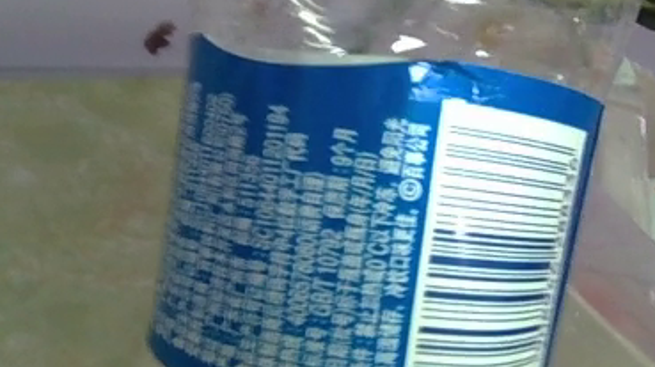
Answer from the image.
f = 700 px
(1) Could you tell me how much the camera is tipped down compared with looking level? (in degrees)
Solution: 33
